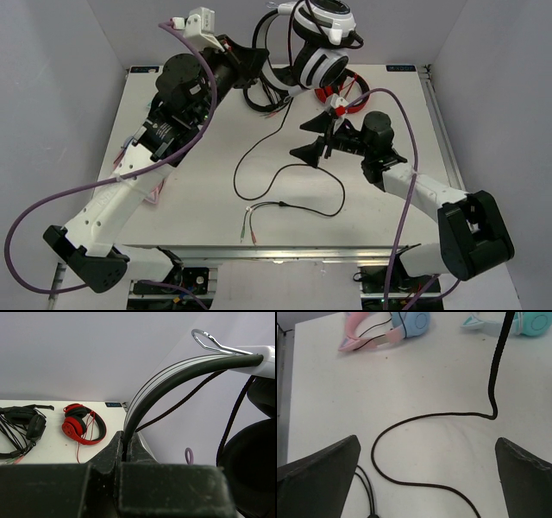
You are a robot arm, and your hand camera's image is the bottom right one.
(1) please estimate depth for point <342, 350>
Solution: 54.3 cm from the camera.
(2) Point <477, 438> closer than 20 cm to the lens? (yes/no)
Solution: No
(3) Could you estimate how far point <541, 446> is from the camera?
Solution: Approximately 34.8 cm.
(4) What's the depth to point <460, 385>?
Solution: Its depth is about 44.9 cm.
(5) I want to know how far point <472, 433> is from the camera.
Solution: The camera is 38.4 cm from point <472, 433>.
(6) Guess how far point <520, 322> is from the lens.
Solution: 46.4 cm, roughly.
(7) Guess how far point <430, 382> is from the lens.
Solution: Estimated at 46.6 cm.
